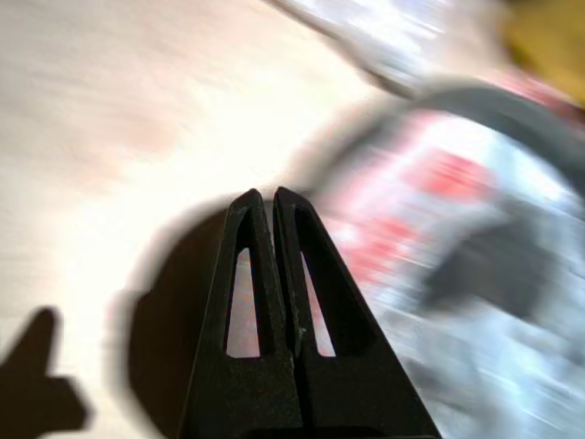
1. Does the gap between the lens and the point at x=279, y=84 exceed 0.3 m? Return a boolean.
true
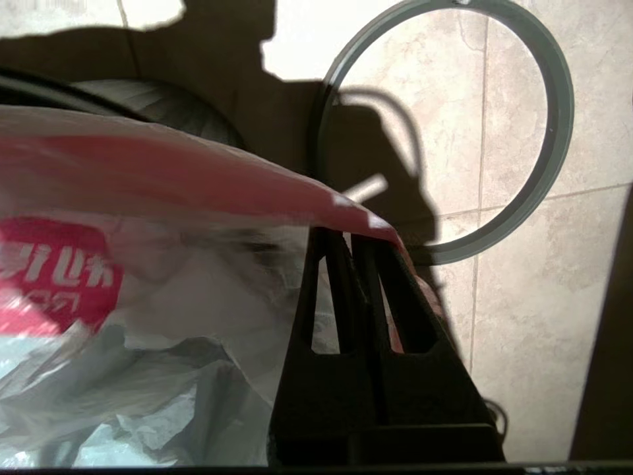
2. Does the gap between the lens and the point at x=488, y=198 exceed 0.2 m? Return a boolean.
true
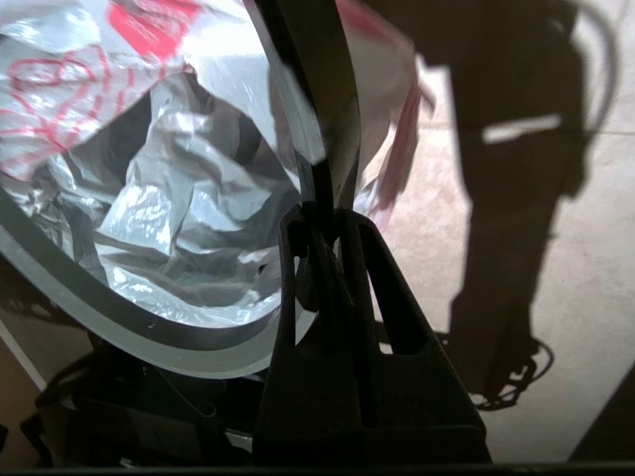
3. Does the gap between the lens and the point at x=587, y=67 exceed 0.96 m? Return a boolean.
false
